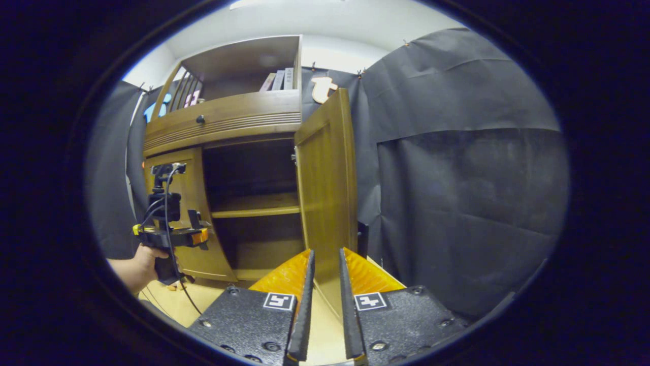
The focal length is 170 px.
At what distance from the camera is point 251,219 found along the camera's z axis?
0.779 meters

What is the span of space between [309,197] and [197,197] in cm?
32.9

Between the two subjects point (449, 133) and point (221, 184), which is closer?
point (449, 133)

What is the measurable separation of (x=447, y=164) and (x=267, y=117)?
69.4 centimetres

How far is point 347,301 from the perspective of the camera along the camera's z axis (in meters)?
0.064

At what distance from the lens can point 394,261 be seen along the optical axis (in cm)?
98.3

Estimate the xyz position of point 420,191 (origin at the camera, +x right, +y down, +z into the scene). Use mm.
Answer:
(476, 28, 720)

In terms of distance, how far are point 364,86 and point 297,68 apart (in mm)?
920

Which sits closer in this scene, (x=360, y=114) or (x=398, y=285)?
(x=398, y=285)

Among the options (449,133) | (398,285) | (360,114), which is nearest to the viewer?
(398,285)

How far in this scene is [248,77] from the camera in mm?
628

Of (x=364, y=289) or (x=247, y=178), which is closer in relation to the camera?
(x=364, y=289)

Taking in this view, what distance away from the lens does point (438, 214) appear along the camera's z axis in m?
0.618

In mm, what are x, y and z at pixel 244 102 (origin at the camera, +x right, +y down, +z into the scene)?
(-225, -262, 351)

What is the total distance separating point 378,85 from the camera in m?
0.881

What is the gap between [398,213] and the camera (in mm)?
944

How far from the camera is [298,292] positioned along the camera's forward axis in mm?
75

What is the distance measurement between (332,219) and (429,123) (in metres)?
0.699

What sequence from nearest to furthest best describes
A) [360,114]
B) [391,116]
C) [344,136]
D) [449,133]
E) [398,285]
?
1. [398,285]
2. [344,136]
3. [449,133]
4. [391,116]
5. [360,114]

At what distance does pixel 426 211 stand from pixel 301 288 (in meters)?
0.804

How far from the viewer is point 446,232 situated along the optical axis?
57.2 cm

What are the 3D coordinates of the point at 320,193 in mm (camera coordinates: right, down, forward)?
(-8, 11, 244)

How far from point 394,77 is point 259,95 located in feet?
2.701
